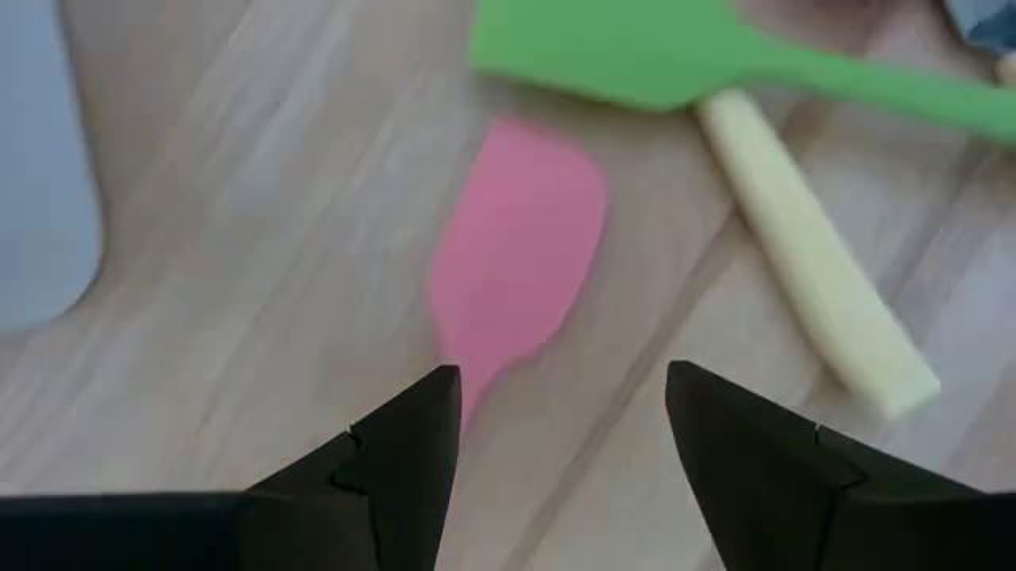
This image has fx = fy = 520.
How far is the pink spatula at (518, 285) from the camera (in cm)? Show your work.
Real size ≈ 3.7 cm
Endpoints: (438, 250), (569, 307)
Size in the image = √((569 - 438)² + (307 - 250)²) = 143 px
Distance from the camera = focal length × real size / size in the image = 520 × 3.7 / 143 = 13.5 cm
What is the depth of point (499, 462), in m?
0.136
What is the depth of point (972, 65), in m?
0.142
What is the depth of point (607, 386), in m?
0.137
